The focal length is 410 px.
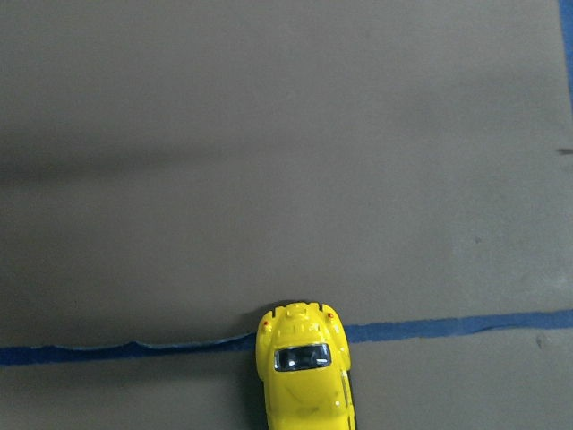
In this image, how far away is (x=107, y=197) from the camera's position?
9.21 inches

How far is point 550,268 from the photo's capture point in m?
0.225

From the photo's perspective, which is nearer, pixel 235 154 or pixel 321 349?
pixel 321 349

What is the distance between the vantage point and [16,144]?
0.237 metres

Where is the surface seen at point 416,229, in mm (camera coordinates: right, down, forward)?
(71, 9, 228)

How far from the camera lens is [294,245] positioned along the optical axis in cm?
23.0

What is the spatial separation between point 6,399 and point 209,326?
121mm

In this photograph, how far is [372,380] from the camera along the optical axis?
0.225 m

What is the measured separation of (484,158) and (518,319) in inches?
3.53

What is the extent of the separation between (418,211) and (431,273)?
0.035 meters

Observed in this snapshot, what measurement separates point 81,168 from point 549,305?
270mm

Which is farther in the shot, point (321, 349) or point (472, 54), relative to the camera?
point (472, 54)

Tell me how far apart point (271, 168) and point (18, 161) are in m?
0.145

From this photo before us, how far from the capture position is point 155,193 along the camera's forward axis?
23.3cm

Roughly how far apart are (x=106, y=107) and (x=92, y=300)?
0.358 feet

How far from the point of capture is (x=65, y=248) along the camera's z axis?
233 mm

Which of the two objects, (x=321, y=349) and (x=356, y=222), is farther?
(x=356, y=222)

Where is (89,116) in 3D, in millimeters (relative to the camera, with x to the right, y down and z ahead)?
(-113, -55, 236)

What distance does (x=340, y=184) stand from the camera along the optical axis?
0.756 ft

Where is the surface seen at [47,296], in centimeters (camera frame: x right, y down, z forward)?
(-13.5, 4.7, 23.2)

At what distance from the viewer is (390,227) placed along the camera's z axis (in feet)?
0.749
